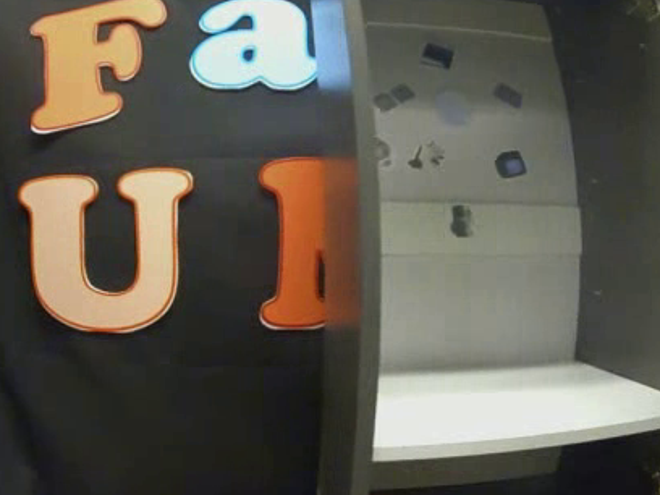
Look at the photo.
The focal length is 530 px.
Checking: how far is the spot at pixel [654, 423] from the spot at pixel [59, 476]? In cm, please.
Approximately 98.6 cm

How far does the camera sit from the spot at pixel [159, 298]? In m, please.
Approximately 0.848 m

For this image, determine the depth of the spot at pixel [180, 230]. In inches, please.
Approximately 33.8 in

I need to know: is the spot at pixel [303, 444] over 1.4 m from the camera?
No

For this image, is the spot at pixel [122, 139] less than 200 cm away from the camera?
Yes

